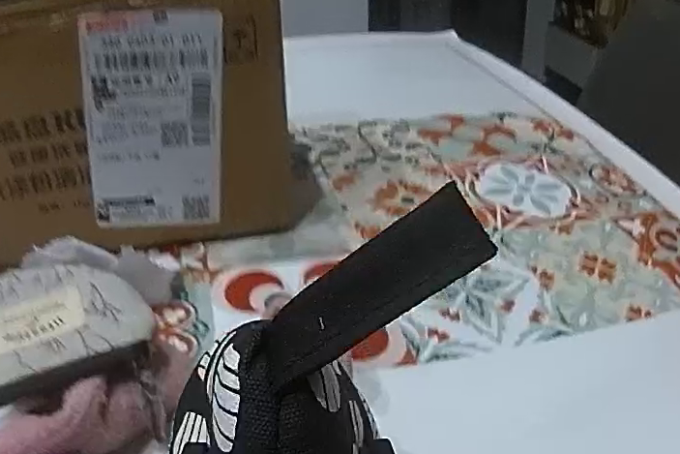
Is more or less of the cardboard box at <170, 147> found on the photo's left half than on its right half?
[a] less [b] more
[b]
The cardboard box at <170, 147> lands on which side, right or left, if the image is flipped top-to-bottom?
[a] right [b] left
[b]
